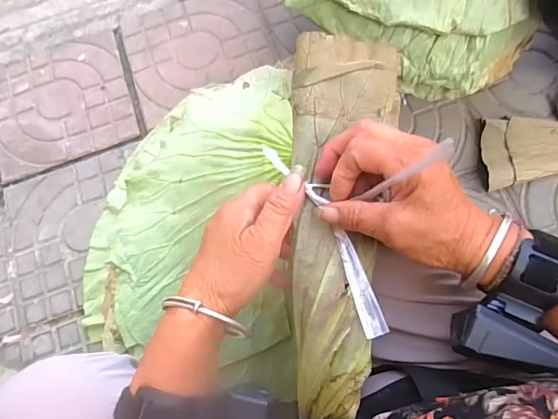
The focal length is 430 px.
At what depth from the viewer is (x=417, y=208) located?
0.27m

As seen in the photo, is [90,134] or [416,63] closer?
[416,63]

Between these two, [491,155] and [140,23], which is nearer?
[491,155]

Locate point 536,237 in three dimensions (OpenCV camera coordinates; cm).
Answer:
(16.9, 1.8, 26.6)

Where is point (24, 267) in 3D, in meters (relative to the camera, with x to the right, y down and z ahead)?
(-0.469, 0.112, 0.842)

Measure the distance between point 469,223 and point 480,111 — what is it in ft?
1.98

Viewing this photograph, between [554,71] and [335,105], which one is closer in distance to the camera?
[335,105]

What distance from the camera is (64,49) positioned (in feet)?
3.27

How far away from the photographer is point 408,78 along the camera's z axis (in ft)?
1.96

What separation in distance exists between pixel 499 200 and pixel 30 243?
870 mm

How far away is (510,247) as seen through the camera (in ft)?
0.87

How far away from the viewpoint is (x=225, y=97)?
73.0 centimetres

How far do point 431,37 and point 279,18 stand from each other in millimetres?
462

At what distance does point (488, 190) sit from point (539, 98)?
0.21m

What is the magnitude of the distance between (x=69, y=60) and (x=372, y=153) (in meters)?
0.91

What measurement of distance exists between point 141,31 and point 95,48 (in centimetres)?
10.4

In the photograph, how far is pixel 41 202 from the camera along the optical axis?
0.88 metres

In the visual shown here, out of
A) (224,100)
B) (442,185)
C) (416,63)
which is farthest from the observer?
(224,100)

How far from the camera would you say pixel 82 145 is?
3.004 ft

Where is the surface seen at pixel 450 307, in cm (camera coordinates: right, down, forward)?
(13.6, 7.8, 32.3)

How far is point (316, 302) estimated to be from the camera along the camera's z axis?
0.31 meters

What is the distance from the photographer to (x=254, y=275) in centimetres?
28.8

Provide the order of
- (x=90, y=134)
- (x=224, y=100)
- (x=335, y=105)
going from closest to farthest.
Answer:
(x=335, y=105) → (x=224, y=100) → (x=90, y=134)
